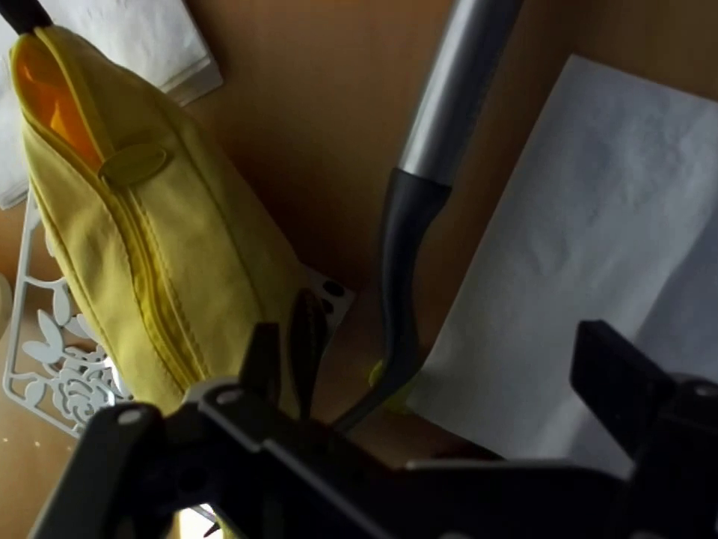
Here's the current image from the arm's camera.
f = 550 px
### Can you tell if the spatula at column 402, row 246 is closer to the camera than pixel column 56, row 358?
Yes.

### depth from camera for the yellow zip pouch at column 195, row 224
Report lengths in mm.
About 205 mm.

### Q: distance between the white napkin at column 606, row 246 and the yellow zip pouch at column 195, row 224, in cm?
About 16.1 cm.

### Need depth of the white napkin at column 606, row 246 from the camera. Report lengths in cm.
About 22.3 cm.

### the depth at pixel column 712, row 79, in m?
About 0.201 m.

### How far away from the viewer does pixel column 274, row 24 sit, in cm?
About 23.0 cm.

